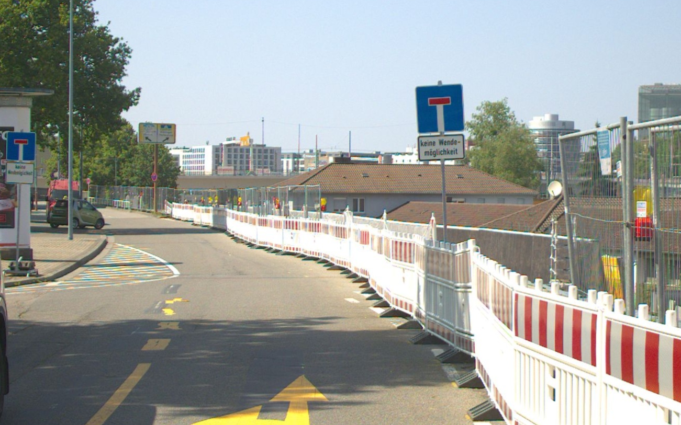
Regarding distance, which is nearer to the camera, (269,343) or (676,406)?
(676,406)

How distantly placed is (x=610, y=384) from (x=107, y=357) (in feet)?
33.7

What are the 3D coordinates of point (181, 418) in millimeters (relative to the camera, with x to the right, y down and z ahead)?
(-1150, 1489, 13014)

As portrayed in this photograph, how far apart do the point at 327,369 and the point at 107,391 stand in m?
2.37

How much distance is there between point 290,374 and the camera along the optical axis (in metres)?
16.3

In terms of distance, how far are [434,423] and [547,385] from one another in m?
2.78

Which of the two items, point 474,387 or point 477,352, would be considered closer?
point 474,387

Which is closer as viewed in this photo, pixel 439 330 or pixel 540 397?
pixel 540 397

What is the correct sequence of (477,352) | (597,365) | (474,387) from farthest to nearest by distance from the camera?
(477,352)
(474,387)
(597,365)

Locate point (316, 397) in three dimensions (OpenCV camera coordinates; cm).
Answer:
(-19, 147, 1434)

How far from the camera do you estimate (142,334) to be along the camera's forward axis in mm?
20930

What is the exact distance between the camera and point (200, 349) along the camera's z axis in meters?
18.6

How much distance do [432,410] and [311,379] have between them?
2338 mm

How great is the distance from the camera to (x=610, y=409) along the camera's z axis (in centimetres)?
844

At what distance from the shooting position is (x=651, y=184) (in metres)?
10.5

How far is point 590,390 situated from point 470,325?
26.7 feet

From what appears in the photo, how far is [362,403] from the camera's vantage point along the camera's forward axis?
1389 centimetres

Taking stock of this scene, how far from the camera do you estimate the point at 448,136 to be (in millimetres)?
22504

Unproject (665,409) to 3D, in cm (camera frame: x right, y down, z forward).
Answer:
(135, 81, 741)

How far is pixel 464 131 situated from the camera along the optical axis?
22457mm

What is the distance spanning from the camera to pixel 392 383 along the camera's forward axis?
15274 millimetres

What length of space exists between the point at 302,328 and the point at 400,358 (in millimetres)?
4250

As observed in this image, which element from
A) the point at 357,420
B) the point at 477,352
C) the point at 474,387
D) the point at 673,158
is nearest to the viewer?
the point at 673,158
